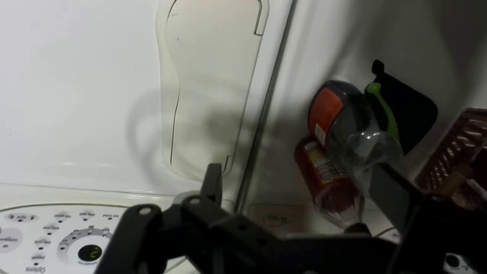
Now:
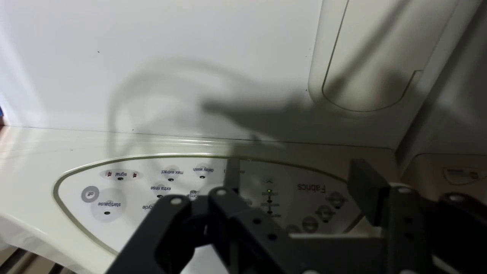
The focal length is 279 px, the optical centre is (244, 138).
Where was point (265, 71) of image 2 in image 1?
[132, 150]
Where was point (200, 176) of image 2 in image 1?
[83, 219]
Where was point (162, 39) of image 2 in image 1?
[57, 129]
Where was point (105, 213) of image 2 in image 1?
[4, 246]
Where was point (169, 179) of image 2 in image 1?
[58, 221]
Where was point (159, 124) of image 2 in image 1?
[57, 180]
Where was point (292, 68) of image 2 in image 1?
[150, 149]
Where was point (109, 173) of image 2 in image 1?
[11, 216]
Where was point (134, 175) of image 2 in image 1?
[31, 218]
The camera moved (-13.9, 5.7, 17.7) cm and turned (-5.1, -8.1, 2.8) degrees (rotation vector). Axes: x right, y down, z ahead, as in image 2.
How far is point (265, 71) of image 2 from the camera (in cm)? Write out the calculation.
Same point in image 1: (132, 150)
Lens distortion: small
Without the rotation = (132, 150) rotated by (5.1, 8.1, -2.8) degrees = (176, 129)
Disparity in x = 176 - 265 = -89 px
Pixels from centre = 176 - 244 = -68 px
Depth = (focal length · move right - pixels from centre · move ahead) / disparity = (279 · (-13.9) - (-68) · 17.7) / (-89) = (-3878.1 - (-1203.6)) / (-89) = -2674.5 / (-89) = 30.1 cm
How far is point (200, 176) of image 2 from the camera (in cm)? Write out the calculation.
Same point in image 1: (83, 219)
Lens distortion: small
Without the rotation = (83, 219) rotated by (5.1, 8.1, -2.8) degrees = (138, 194)
Disparity in x = 138 - 200 = -62 px
Pixels from centre = 138 - 244 = -106 px
Depth = (focal length · move right - pixels from centre · move ahead) / disparity = (279 · (-13.9) - (-106) · 17.7) / (-62) = (-3878.1 - (-1876.2)) / (-62) = -2001.9 / (-62) = 32.3 cm
